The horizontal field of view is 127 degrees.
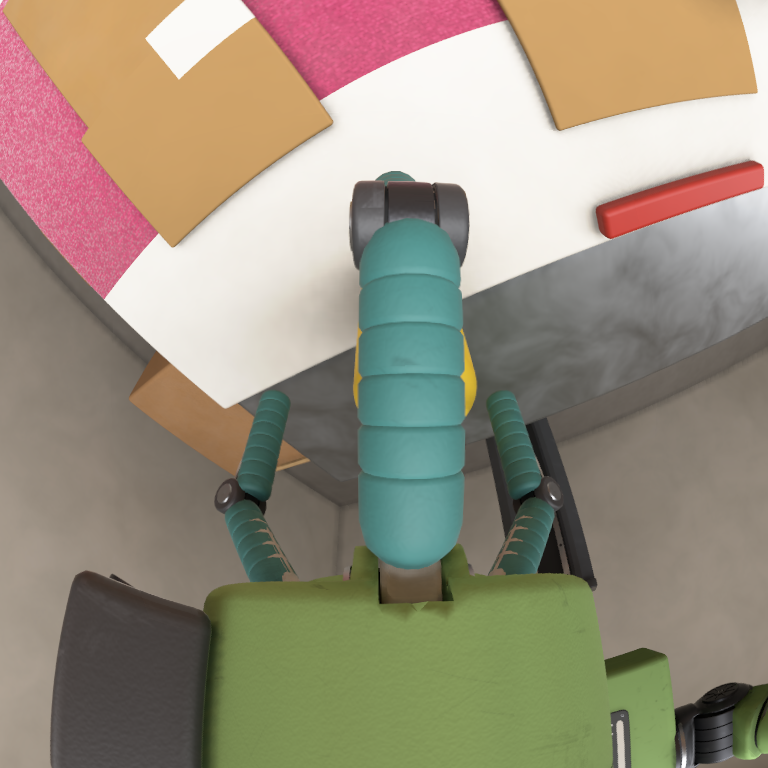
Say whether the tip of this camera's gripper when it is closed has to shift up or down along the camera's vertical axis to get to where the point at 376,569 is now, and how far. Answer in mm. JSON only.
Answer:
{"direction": "down", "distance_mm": 39}

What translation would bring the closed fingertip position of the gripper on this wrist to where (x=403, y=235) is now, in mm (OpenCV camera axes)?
(0, -4, -90)

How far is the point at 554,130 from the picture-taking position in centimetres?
13.1

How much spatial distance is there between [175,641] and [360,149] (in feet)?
0.62

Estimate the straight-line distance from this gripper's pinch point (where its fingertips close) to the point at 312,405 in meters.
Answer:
0.19

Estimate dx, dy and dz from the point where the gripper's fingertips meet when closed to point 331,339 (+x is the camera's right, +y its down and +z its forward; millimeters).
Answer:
(-38, -16, 103)

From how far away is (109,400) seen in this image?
40.48 inches

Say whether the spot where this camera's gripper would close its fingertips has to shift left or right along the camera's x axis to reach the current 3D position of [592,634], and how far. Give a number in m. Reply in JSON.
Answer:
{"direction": "right", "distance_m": 0.030}

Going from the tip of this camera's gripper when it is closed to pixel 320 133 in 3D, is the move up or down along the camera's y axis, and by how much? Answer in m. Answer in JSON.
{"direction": "up", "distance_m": 0.109}

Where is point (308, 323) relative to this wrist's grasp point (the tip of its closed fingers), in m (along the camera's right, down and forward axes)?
(-0.052, -0.026, 0.093)

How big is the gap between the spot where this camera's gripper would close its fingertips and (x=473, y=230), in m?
0.10

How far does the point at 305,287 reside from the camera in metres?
0.20

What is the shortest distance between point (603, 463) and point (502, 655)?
1.84m

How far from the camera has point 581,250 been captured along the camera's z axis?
182 millimetres

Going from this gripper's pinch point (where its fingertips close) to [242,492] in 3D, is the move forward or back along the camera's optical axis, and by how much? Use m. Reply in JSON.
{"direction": "back", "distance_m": 0.018}

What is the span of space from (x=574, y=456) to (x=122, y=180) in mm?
1907

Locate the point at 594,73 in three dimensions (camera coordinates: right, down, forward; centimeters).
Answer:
(10.4, -15.4, 9.9)

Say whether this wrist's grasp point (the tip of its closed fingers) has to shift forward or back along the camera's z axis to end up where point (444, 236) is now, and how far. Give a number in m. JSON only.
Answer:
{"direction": "back", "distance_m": 0.089}

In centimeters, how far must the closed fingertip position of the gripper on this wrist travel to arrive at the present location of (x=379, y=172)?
9.6

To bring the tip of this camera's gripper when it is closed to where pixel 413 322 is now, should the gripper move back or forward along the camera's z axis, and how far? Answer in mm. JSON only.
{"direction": "back", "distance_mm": 91}
